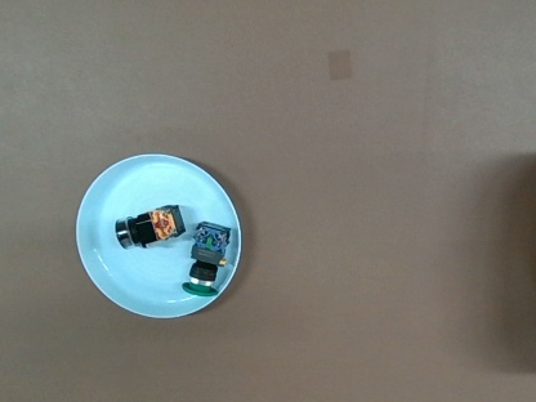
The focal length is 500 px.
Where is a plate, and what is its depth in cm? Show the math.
Position in the image: (112, 273)
Opposite edges: (76, 236), (241, 236)
Apparent span = 241 - 76 = 165 px
True span ~ 18.5 cm
Depth = focal length * true span / apparent span = 500 * 18.5 / 165 = 56.1 cm
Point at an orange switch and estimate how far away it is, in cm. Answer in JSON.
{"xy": [150, 227], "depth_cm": 53.9}
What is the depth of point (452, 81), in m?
0.531
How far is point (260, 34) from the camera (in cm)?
53.0
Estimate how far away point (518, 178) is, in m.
0.546
